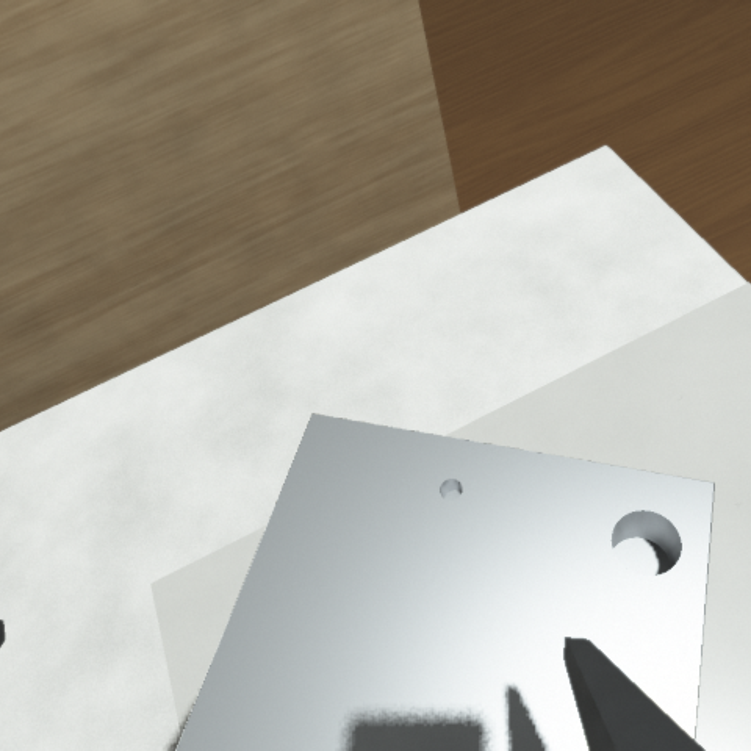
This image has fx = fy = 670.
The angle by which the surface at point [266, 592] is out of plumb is 90 degrees.
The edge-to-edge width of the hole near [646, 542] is 2.1 cm.
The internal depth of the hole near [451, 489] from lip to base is 1.0 cm.
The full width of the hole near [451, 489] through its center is 0.8 cm.
